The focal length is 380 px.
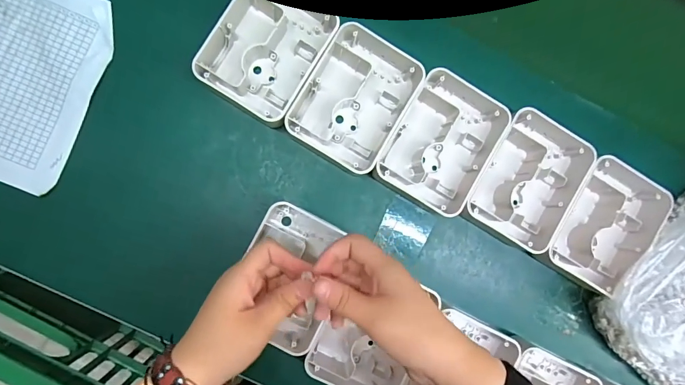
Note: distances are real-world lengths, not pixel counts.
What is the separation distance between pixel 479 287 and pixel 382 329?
0.712 ft

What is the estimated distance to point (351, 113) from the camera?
0.40 metres

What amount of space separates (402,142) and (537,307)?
24.1cm

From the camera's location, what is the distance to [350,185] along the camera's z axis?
0.41 meters

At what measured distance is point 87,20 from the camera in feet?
1.23

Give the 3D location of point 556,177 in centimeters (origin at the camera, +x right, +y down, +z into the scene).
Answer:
(23.5, -1.7, 41.8)

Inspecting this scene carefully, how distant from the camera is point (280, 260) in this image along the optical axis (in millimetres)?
285

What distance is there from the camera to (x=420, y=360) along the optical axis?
0.24 metres

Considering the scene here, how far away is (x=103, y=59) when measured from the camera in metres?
0.38

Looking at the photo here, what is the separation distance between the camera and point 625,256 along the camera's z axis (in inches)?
16.21

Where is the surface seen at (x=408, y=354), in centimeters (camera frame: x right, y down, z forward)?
(4.2, 10.4, 24.5)

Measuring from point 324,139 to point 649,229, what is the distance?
0.36m

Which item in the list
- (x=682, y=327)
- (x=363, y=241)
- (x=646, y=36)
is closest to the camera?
(x=363, y=241)

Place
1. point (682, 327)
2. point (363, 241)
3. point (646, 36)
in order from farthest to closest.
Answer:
point (646, 36) > point (682, 327) > point (363, 241)

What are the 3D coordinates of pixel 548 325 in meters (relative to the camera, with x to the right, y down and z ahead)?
(0.231, 0.149, 0.429)

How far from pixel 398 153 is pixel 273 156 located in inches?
5.23

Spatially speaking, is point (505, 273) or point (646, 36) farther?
point (646, 36)

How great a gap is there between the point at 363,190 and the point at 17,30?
14.81 inches

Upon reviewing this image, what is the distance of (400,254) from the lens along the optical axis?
0.42 meters

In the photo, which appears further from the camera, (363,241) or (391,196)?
(391,196)

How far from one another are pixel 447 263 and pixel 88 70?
0.42m

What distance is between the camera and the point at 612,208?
39.8cm
